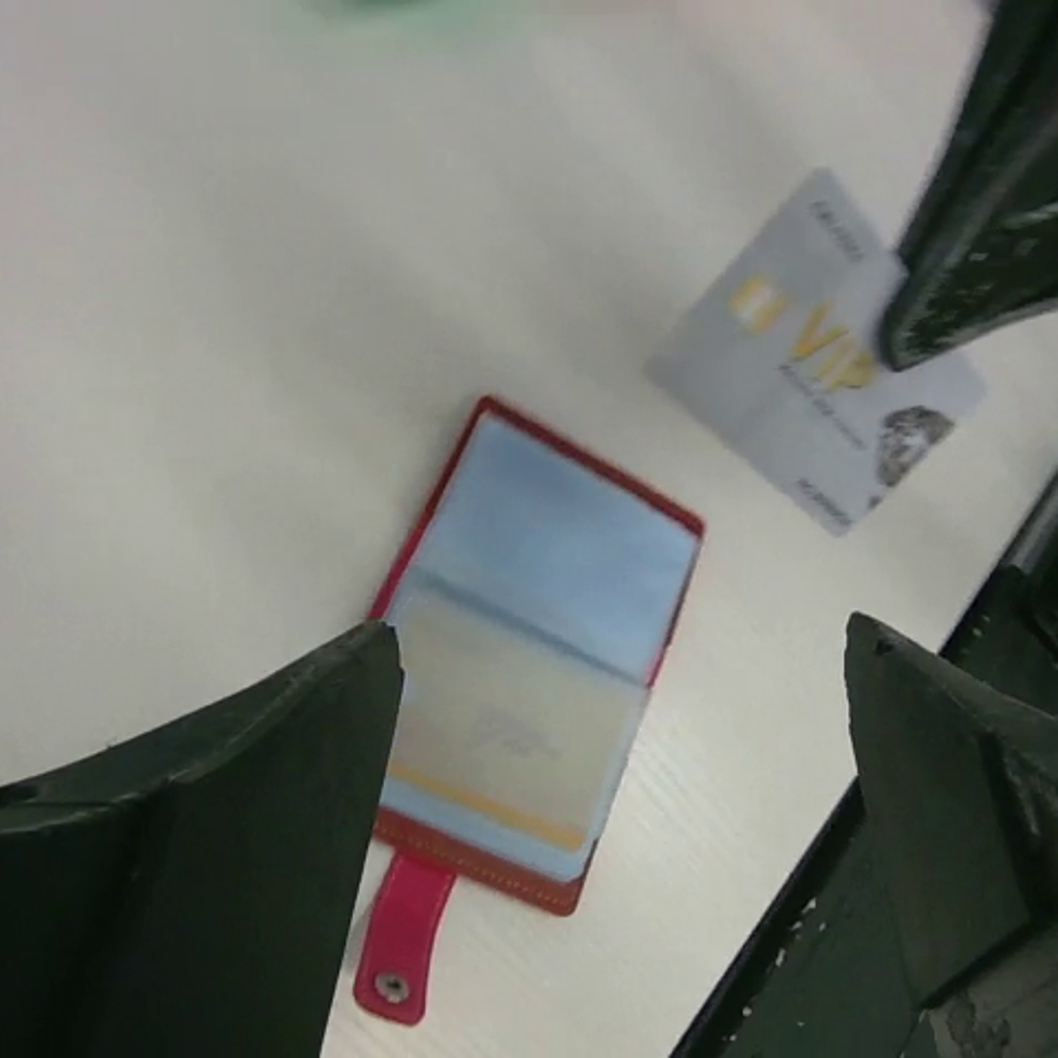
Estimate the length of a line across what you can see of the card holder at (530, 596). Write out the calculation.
Actual size ≈ 19.7 cm
Edge pixels: (385, 1014), (581, 450)
Size in pixels = √((581 − 385)² + (1014 − 450)²) = 597 px
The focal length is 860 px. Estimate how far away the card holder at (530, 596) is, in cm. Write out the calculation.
Distance = focal length × actual size ÷ size in pixels = 860 × 19.7 ÷ 597 = 28.4 cm
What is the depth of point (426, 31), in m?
0.364
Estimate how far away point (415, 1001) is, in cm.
23.2
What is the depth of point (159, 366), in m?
0.278
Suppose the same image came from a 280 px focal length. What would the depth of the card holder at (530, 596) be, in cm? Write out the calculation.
Distance = focal length × actual size ÷ size in pixels = 280 × 19.7 ÷ 597 = 9.2 cm
